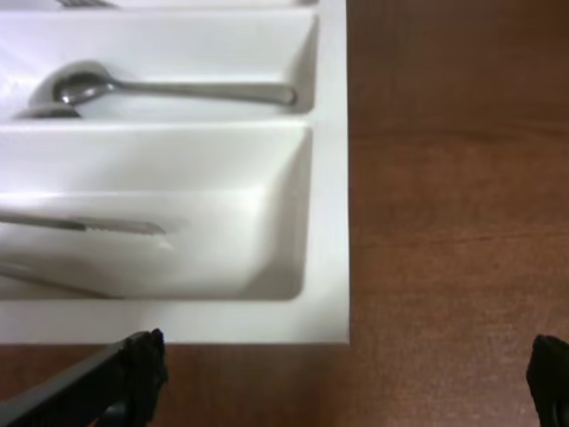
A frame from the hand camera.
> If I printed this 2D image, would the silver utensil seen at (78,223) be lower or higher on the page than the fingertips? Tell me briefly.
In the 2D image, the silver utensil seen at (78,223) appears higher than the fingertips.
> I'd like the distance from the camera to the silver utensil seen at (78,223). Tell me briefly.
It's about 22.8 centimetres away.
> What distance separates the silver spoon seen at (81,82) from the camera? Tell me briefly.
The depth is 26.7 centimetres.
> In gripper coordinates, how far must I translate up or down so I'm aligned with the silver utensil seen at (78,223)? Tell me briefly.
Shift 3.0 centimetres down.
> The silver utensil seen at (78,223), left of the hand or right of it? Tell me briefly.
Left, no doubt.
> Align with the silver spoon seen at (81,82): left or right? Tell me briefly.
Should be left.
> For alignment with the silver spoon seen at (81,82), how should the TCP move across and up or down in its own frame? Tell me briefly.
Move 18.5 centimetres left and 4.3 centimetres up.
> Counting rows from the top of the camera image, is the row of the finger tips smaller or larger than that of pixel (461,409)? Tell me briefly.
The row number is smaller for the finger tips.
